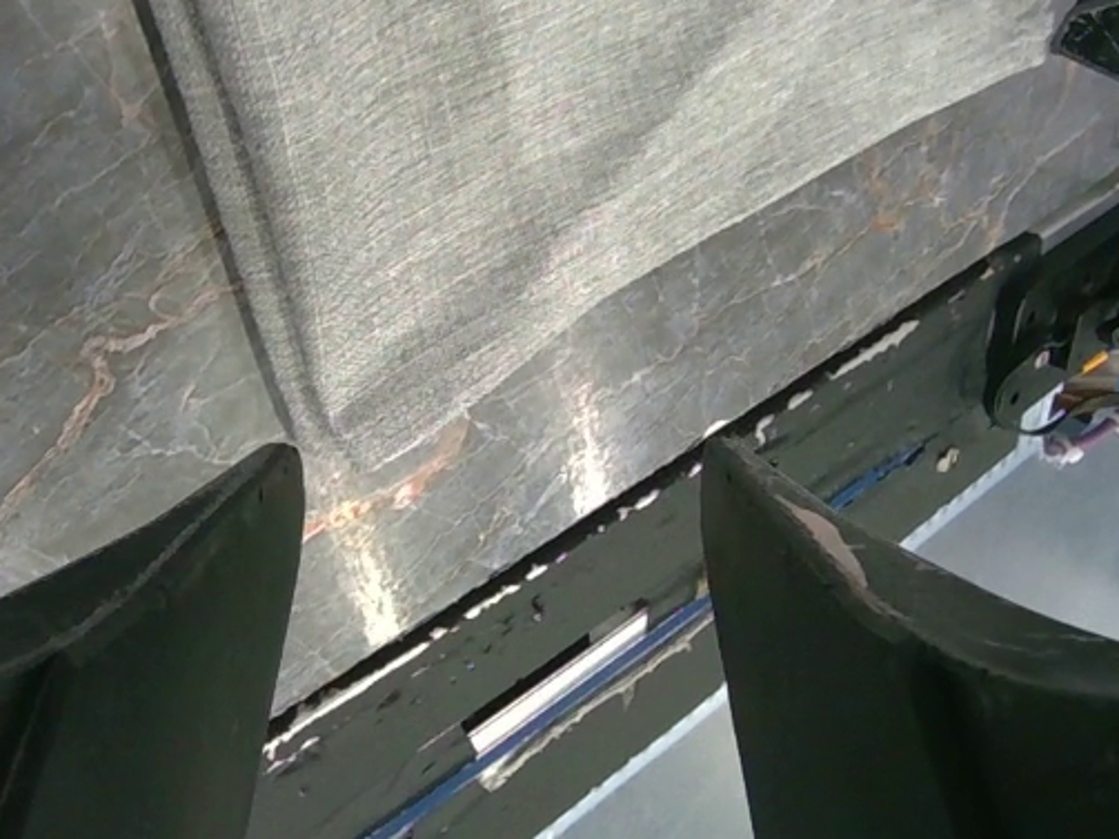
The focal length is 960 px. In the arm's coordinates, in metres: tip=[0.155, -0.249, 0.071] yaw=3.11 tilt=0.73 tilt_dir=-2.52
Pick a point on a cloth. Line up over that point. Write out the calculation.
Cloth: pixel (543, 23)
Spot straight below the gripper: (317, 322)
Gap right in the image ≈ 0.055 m
Gap up in the image ≈ 0.054 m
Image right, in the arm's axes = (cos(yaw), sin(yaw)) = (cos(3.11), sin(3.11)) = (-1.000, 0.032)
Image up, in the arm's axes = (-sin(yaw), cos(yaw)) = (-0.032, -1.000)
Move = gap right × image right + gap up × image up = 0.055 × (-1.000, 0.032) + 0.054 × (-0.032, -1.000) = (-0.057, -0.052) m
Goal = tip + move = (0.155, -0.249) + (-0.057, -0.052) = (0.098, -0.301) m
Distance to move = √((-0.057)² + (-0.052)²) = 0.077 m
Lined up to begin with (within 0.02 m)? 0.077 ≥ 0.02, so no
